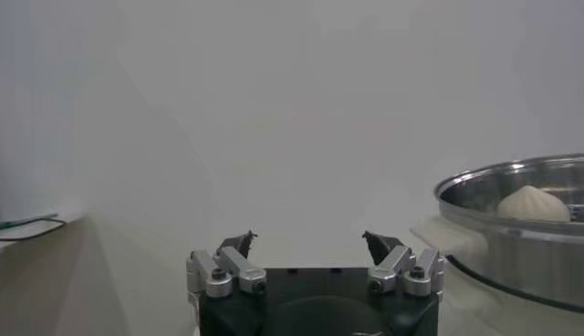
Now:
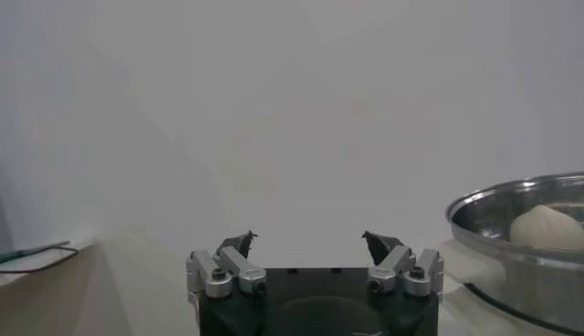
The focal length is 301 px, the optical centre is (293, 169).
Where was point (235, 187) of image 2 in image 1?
[227, 164]
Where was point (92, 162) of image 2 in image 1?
[82, 134]
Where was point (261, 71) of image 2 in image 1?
[256, 46]
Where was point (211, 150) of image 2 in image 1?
[203, 125]
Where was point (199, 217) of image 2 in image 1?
[190, 193]
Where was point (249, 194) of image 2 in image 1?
[241, 172]
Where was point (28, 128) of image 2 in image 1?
[15, 96]
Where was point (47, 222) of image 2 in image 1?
[36, 193]
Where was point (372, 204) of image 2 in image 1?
[364, 186]
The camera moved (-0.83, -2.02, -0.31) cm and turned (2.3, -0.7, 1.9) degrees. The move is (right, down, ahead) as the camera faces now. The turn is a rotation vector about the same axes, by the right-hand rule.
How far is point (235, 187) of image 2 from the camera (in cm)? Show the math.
Same point in image 1: (227, 164)
Lens distortion: small
Without the rotation = (227, 164) rotated by (-2.3, 0.7, -1.9) degrees = (231, 178)
Shift in y = 178 - 187 = -9 px, too small to triangulate
Depth by eye ≈ 64.9 cm
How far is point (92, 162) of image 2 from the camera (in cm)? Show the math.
Same point in image 1: (82, 134)
Lens distortion: small
Without the rotation = (82, 134) rotated by (-2.3, 0.7, -1.9) degrees = (87, 153)
Shift in y = 153 - 162 = -9 px, too small to triangulate
Depth by eye ≈ 64.8 cm
